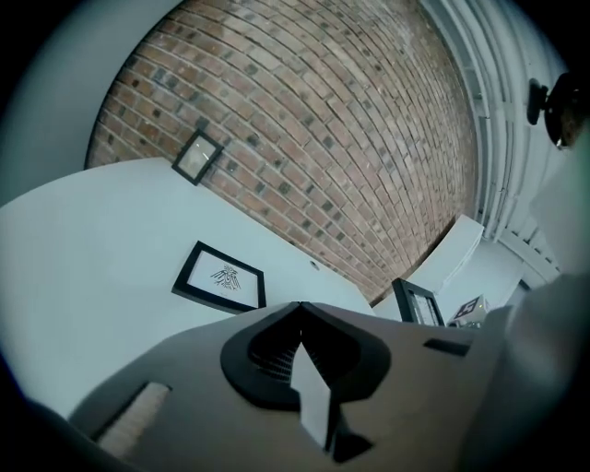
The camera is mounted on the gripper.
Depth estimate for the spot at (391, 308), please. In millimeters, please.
1031 mm
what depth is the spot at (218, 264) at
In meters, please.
0.236 m
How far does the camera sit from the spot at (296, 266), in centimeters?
49.2 cm
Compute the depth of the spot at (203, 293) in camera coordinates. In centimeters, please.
17.1 cm
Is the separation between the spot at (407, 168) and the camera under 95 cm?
yes
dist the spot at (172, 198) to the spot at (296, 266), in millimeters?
425 mm
